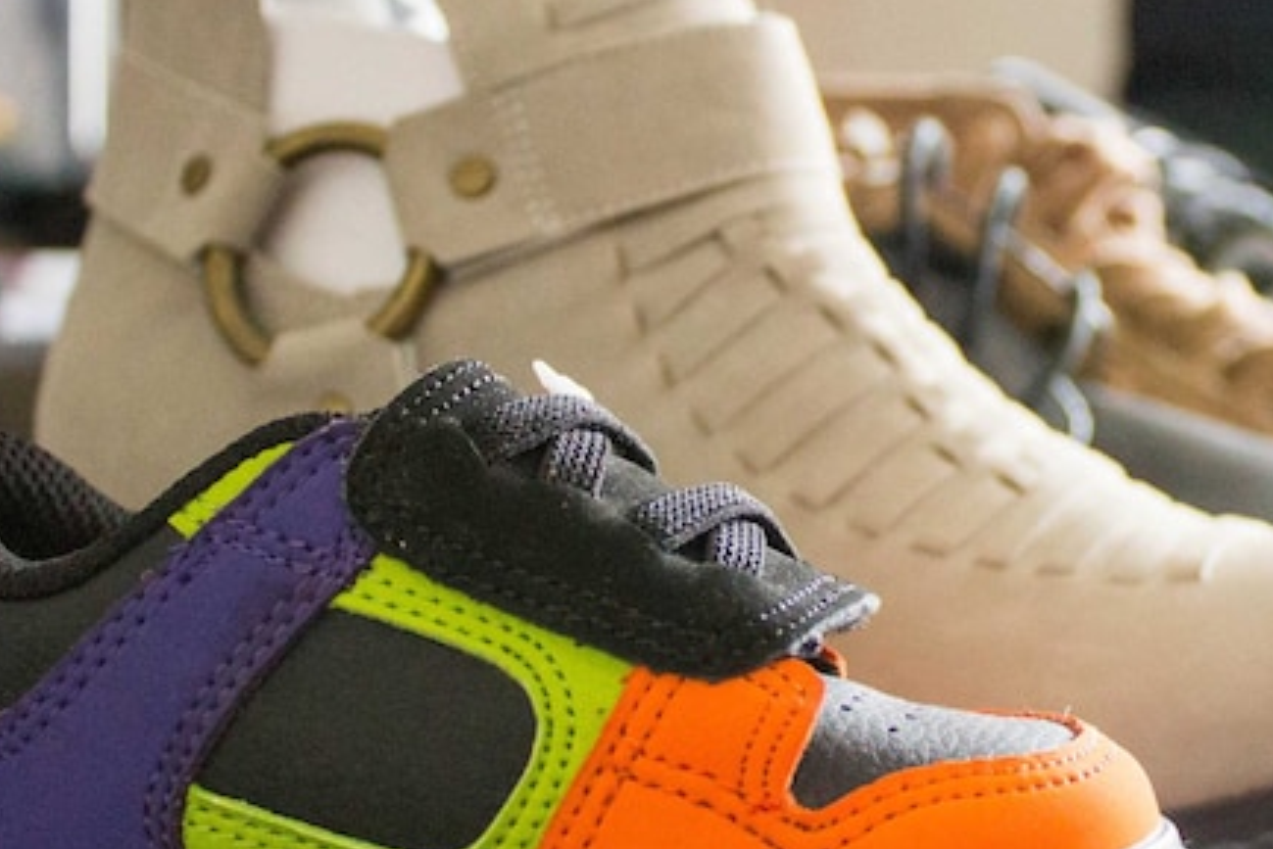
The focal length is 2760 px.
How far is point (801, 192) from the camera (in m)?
0.423
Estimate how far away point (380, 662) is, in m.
0.331
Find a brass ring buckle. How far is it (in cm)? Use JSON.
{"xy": [233, 259], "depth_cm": 42.3}
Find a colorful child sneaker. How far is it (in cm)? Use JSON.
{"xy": [451, 785], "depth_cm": 32.6}
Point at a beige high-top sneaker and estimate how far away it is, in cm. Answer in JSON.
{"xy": [733, 342], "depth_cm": 41.0}
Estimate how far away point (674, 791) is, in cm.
31.9
